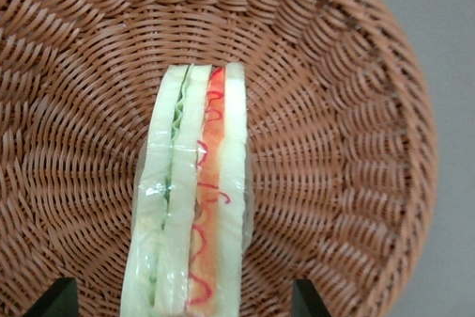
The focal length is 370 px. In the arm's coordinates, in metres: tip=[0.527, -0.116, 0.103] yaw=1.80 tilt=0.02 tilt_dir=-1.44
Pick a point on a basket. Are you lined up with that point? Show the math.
Basket: pixel (54, 58)
Spot straight below the gripper: (187, 284)
Gap right in the picture: about -0.089 m
Gap up in the picture: about 0.110 m
Picture right, in the arm's axes = (cos(yaw), sin(yaw)) = (cos(1.80), sin(1.80)) = (-0.227, 0.974)
Picture up, in the arm's axes = (-sin(yaw), cos(yaw)) = (-0.974, -0.227)
Move = gap right * picture right + gap up * picture up = -0.089 * (-0.227, 0.974) + 0.110 * (-0.974, -0.227) = (-0.087, -0.112) m
Goal = tip + move = (0.527, -0.116) + (-0.087, -0.112) = (0.440, -0.228) m
Distance to move = sqrt((-0.087)^2 + (-0.112)^2) = 0.142 m
Lined up (within 0.02 m)? 0.142 >= 0.02, so no
